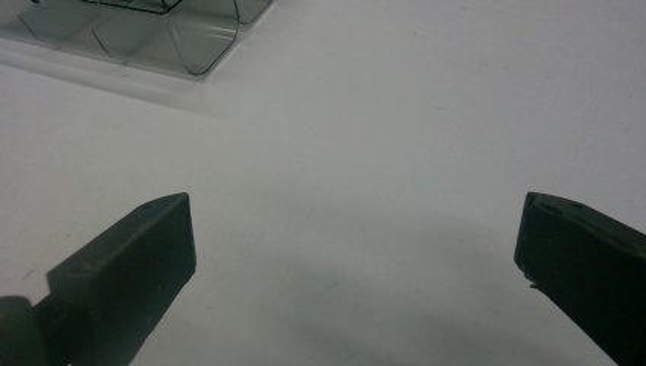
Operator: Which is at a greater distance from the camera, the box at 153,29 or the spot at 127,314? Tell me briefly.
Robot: The farther one is the box at 153,29.
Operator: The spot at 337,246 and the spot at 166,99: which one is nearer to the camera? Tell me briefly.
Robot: The spot at 337,246, by the look of it.
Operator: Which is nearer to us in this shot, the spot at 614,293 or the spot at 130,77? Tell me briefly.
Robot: The spot at 614,293 is the nearer one.
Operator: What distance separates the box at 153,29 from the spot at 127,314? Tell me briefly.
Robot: Looks like 0.163 meters.
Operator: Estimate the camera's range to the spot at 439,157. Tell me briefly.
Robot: 0.158 meters.
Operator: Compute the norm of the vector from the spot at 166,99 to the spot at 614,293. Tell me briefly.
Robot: Roughly 0.208 meters in a straight line.
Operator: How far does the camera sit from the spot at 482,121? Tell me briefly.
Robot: The spot at 482,121 sits about 0.172 meters away.
